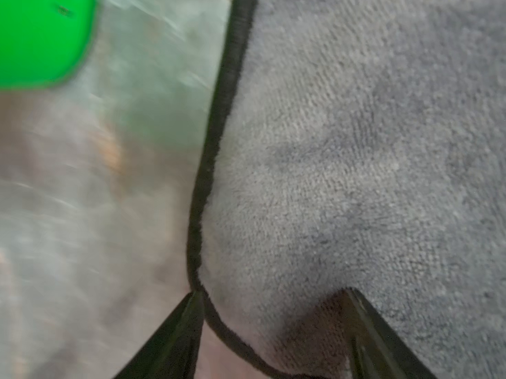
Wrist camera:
sideways move to the green basket at (19, 13): Left: 9.3 cm
wrist-cam fingertip alignment to the grey cloth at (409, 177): Right: 4.7 cm; up: 5.0 cm
the grey cloth camera range: 7.9 cm
the green basket at (19, 13) approach-axis distance ahead of gripper: 3.7 cm
Up/down to aim the fingers at the green basket at (19, 13) (camera frame): Up
